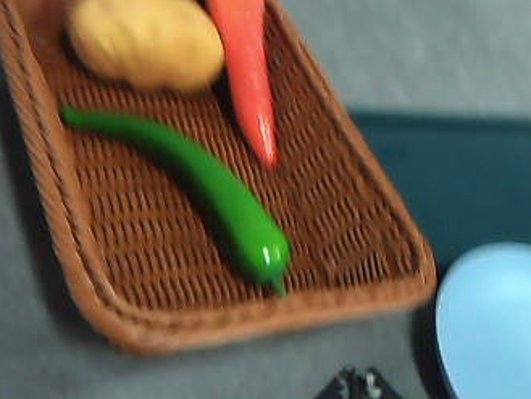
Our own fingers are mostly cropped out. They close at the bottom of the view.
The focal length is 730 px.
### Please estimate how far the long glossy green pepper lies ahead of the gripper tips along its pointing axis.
27.1 cm

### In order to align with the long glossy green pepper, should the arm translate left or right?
left

